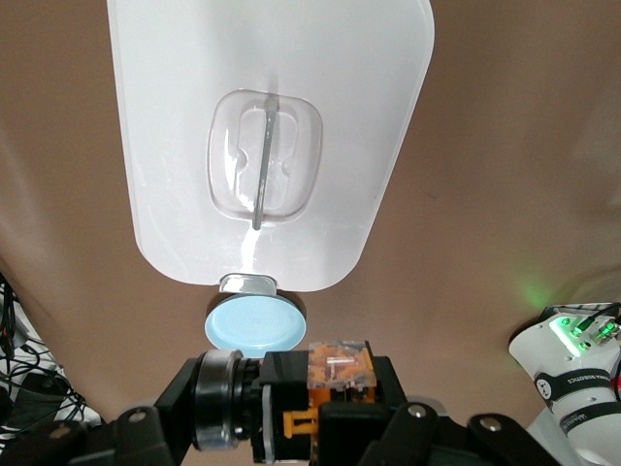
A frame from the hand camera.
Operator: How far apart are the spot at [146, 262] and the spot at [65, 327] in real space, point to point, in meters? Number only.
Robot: 0.239
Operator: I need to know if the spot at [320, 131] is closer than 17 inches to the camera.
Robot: Yes
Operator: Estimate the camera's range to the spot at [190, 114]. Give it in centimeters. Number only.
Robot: 30.0
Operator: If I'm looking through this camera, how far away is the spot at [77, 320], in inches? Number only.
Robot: 26.2
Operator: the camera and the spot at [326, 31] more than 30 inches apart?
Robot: No
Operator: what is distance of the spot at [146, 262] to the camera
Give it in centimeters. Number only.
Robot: 58.9
